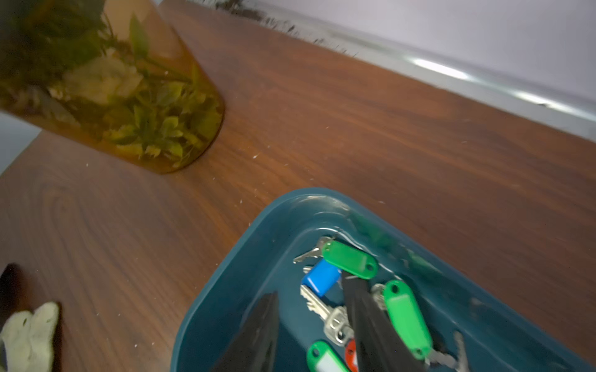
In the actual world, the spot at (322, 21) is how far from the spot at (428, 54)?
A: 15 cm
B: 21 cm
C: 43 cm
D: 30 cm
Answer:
A
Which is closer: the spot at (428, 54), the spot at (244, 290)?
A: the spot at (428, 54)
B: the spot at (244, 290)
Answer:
B
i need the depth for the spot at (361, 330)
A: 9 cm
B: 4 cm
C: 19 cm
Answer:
A
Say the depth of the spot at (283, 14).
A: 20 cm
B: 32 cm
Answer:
B
